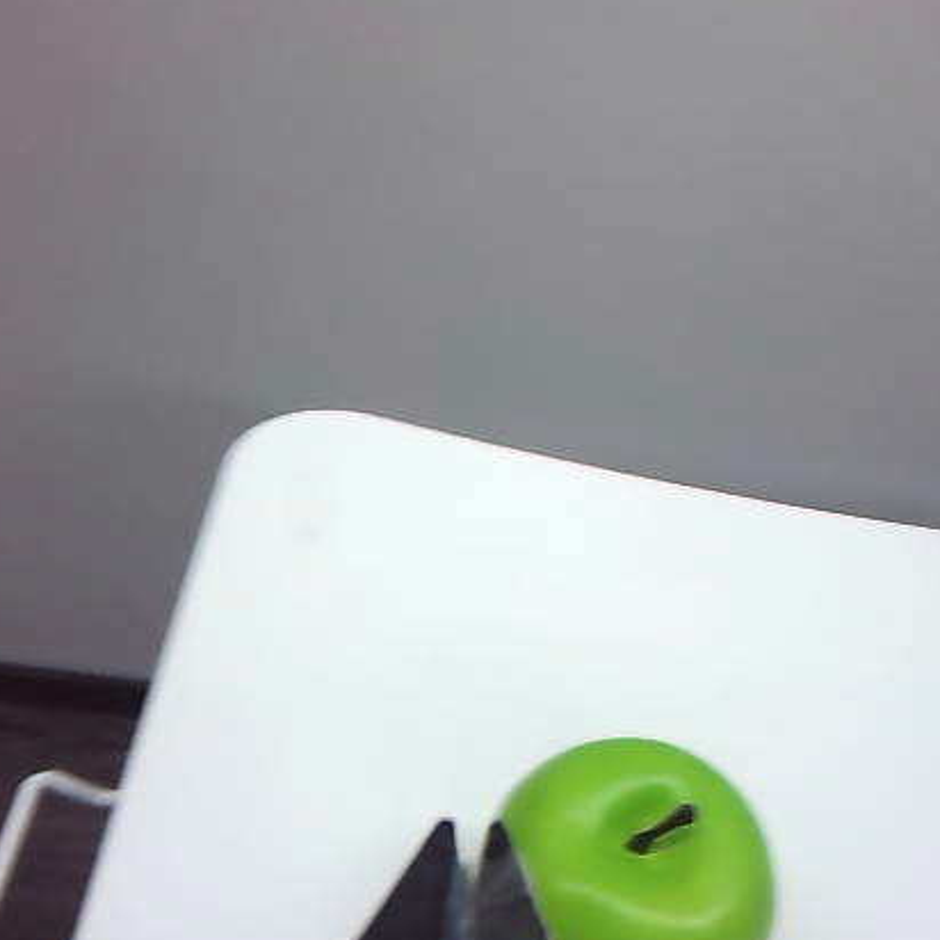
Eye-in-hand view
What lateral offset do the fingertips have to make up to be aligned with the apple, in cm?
2.8 cm right
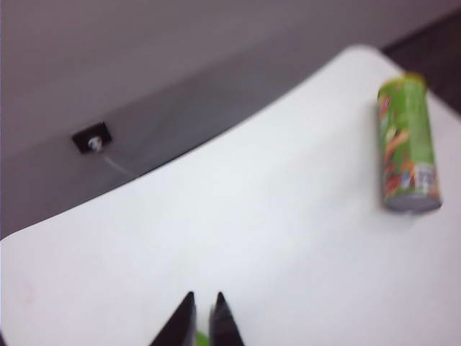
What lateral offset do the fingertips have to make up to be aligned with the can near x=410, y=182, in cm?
22.9 cm right
